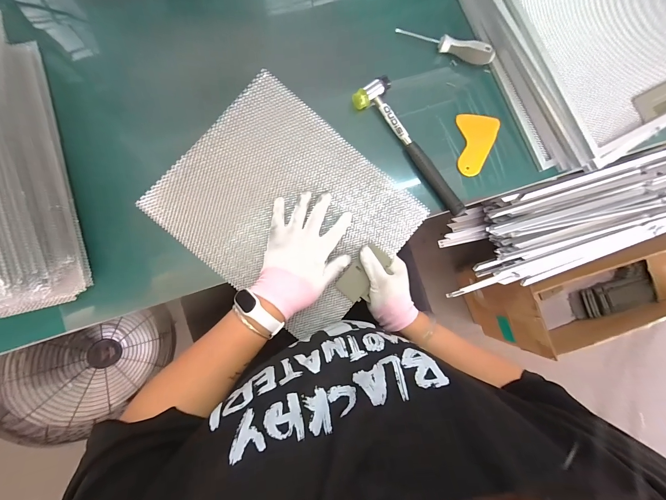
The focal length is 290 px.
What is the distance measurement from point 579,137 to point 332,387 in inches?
18.95

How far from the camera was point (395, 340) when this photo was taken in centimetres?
30.7

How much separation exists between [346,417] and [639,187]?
0.743 metres

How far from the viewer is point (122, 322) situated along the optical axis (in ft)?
2.849

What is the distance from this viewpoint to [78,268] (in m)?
0.372

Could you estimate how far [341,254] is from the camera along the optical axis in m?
0.429

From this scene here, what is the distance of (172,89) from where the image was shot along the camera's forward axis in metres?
0.735

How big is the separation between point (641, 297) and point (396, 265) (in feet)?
3.166

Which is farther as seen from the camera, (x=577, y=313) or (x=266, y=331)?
(x=577, y=313)

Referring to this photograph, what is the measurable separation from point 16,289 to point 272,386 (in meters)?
0.286

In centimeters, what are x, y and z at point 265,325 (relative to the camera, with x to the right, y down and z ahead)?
(-8.4, 9.3, 35.6)

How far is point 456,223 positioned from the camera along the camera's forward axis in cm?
64.4

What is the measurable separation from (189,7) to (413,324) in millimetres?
789

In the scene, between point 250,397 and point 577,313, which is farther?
point 577,313

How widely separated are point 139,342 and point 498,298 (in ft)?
3.646

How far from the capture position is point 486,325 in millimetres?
974

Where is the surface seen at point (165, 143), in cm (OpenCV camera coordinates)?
(-47.3, -30.0, 80.8)

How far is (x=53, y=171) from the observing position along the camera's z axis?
1.246 feet

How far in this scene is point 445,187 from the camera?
17.15 inches

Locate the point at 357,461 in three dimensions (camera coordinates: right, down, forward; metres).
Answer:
(0.019, 0.162, 0.219)

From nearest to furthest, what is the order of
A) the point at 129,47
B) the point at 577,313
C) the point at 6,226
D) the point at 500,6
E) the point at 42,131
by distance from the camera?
the point at 6,226, the point at 42,131, the point at 500,6, the point at 129,47, the point at 577,313

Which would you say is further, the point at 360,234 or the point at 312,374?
the point at 360,234

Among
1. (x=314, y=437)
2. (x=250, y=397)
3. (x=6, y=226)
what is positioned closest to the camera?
(x=314, y=437)
